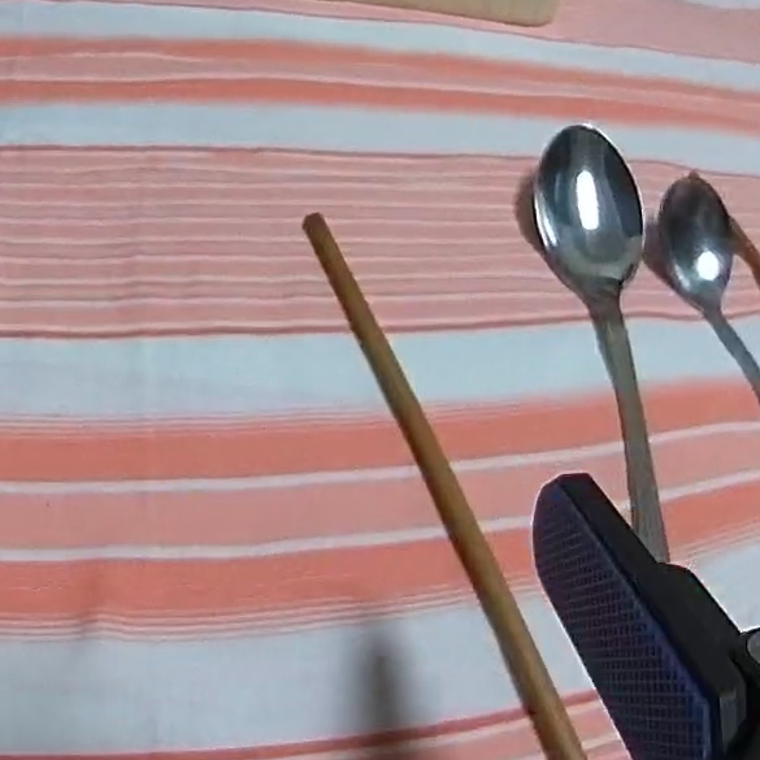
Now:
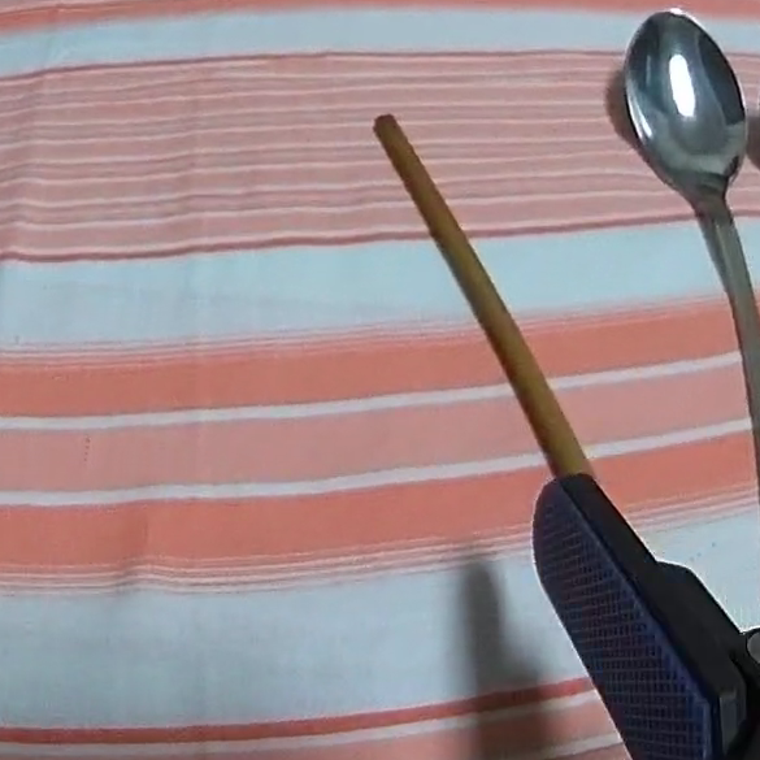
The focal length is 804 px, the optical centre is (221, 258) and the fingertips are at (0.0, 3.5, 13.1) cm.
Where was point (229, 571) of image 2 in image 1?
[175, 622]
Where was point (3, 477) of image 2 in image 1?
out of view
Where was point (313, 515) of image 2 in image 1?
[248, 575]
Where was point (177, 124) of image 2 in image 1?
[125, 210]
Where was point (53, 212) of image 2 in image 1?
[11, 289]
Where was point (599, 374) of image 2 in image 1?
[497, 458]
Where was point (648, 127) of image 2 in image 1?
[553, 236]
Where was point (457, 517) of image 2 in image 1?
[372, 580]
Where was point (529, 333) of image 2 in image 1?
[436, 421]
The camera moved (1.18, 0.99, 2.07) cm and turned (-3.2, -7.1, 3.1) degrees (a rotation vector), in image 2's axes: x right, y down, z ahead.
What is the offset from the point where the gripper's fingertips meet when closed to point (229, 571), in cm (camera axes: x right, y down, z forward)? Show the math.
In image 1: (175, 622)
Lens distortion: large, but it mostly cancels out here
With the camera's turn undone = (175, 622) rotated by (3.2, 7.1, -3.1) degrees = (293, 569)
Shift in x = 293 − 229 = 64 px
Pixels from centre = 293 − 221 = 72 px
Depth = (focal length × move right − pixels from centre × move ahead) ÷ shift = (804 × 1.18 − 72 × 2.07) ÷ 64 = (948.72 − 149.04) ÷ 64 = 799.68 ÷ 64 = 12.5 cm
Right of the camera ≈ 0.1 cm
Down from the camera ≈ 5.1 cm
From the fingertips = (right, down, depth) − fingertips = (0.1, 5.1, 12.5) − (0.0, 3.5, 13.1) = (0.1, 1.6, -0.6) cm
Would closing now pinch that exact spot? maybe
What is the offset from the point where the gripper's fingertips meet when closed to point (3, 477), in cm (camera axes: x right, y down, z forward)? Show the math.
In image 1: out of view, so can't triangulate
Estimated depth ≈ 14.6 cm
Right of the camera ≈ -4.2 cm
Down from the camera ≈ 4.2 cm
From the fingertips = (right, down, depth) − fingertips = (-4.2, 4.2, 14.6) − (0.0, 3.5, 13.1) = (-4.2, 0.7, 1.5) cm
Would closing now pinch that exact spot? maybe
